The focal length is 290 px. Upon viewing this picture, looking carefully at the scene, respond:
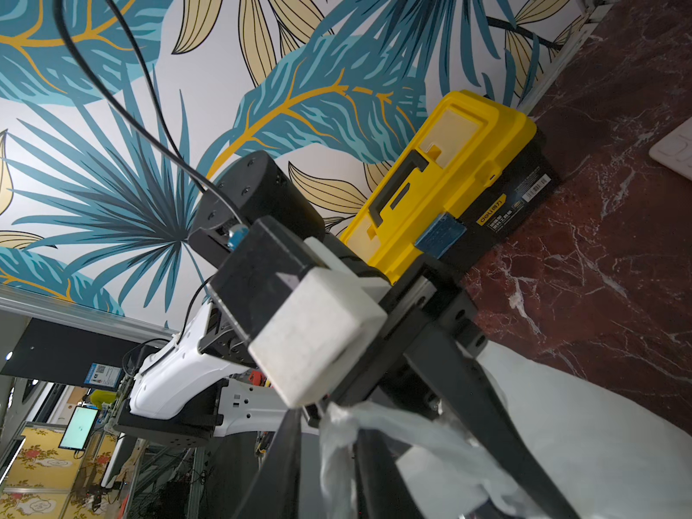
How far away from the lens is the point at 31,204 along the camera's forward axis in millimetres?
467

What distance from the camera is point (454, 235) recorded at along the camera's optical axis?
1.545ft

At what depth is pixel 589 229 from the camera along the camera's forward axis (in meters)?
0.435

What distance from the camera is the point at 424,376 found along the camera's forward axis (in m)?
0.129

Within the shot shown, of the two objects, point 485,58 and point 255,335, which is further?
point 485,58

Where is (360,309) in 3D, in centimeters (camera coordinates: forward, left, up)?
(7.7, -0.3, -1.2)

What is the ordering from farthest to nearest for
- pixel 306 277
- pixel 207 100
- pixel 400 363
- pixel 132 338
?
pixel 132 338 → pixel 207 100 → pixel 400 363 → pixel 306 277

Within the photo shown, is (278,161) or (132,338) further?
(132,338)

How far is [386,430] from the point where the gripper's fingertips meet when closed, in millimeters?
37

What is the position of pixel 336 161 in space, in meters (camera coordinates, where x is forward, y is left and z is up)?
(0.592, 0.021, 0.187)

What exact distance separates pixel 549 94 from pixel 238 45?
1.805 ft

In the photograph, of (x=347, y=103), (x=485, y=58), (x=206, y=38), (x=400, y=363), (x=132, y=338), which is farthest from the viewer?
(x=132, y=338)

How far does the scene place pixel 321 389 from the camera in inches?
3.00

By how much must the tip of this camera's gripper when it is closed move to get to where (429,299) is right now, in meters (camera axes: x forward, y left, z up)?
(0.057, -0.048, 0.031)

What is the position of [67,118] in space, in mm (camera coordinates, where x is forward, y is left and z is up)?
(421, 437, 206)

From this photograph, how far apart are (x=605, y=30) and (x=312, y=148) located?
0.522m

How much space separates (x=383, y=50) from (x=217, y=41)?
279mm

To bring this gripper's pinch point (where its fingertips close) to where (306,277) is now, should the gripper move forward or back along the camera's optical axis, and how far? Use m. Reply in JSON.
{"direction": "back", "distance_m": 0.018}

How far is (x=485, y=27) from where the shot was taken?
1.815 feet

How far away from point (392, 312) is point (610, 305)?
0.388m

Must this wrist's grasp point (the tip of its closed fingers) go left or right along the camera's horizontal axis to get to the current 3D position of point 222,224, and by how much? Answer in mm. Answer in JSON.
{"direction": "left", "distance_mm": 61}

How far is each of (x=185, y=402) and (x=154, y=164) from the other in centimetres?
38.3

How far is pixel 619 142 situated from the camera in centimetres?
44.1

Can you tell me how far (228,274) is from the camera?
0.086 m

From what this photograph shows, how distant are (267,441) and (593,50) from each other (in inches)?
49.90

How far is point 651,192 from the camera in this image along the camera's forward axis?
395 millimetres

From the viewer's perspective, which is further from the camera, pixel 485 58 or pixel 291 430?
pixel 485 58
